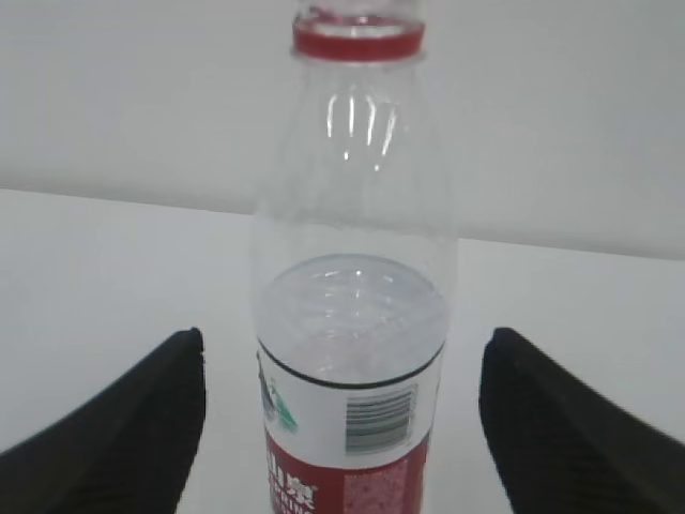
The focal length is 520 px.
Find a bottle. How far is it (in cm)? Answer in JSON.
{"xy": [355, 241], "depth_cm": 44.1}
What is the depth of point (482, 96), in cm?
39.9
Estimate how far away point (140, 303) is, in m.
0.370
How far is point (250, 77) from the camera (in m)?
0.423
